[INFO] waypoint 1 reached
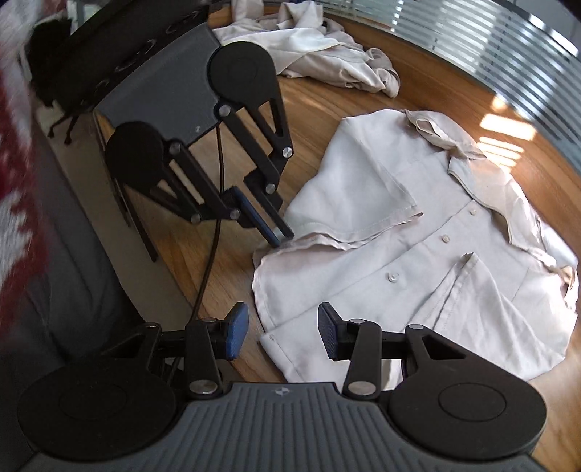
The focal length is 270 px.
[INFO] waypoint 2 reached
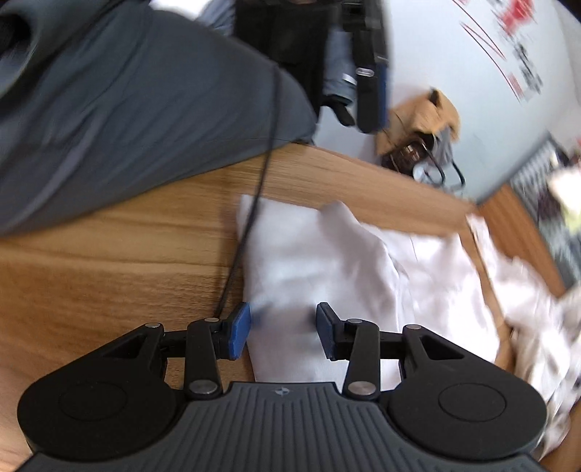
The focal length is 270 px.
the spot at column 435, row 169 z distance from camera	1518mm
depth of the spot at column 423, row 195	499mm
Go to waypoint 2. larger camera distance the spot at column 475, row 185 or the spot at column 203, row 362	The spot at column 475, row 185
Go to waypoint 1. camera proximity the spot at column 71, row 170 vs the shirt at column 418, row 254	The shirt at column 418, row 254
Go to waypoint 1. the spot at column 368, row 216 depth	273mm
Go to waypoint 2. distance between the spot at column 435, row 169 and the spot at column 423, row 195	1299mm
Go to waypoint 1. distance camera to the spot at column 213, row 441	41mm
